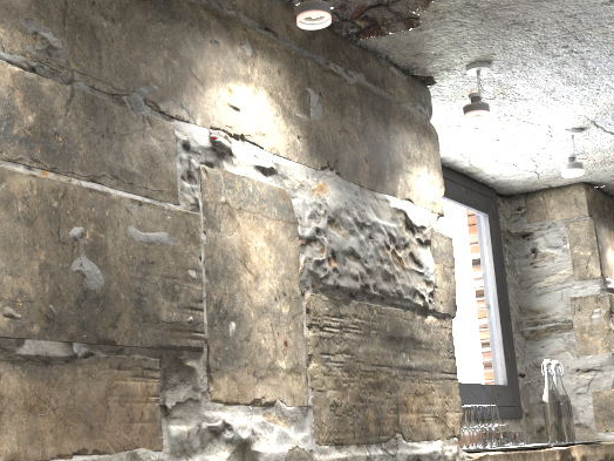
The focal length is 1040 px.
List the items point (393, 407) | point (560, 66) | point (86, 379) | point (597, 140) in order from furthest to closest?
point (597, 140), point (560, 66), point (393, 407), point (86, 379)

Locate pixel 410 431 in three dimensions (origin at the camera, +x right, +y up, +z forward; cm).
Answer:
(26, -50, 266)

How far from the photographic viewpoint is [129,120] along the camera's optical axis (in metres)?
1.88

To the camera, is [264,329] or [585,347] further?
[585,347]

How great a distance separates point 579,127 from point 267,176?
180cm

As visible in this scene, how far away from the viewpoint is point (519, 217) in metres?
4.68

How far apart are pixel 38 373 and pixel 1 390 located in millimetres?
78

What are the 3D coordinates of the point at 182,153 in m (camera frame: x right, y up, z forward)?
(-0.24, 0.15, 2.02)

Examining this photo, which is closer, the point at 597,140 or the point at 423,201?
the point at 423,201

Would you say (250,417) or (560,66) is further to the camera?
(560,66)

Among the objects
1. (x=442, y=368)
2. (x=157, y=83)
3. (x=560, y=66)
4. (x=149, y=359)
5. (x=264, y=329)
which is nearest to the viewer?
(x=149, y=359)

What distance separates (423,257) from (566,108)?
3.13 feet

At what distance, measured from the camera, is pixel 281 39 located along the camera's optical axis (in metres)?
2.43

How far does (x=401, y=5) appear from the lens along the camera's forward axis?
102 inches

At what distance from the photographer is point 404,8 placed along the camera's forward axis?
261 centimetres

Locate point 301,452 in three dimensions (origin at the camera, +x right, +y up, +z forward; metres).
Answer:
(-0.01, -0.46, 2.20)

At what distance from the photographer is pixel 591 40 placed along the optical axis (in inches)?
114

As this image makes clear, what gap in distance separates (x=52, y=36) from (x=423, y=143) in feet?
5.01

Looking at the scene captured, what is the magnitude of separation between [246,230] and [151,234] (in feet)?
1.07

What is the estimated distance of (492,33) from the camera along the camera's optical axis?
2.79 metres

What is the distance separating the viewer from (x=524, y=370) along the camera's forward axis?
4.53 m

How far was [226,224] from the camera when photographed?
2.11 meters

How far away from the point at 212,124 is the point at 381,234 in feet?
2.30
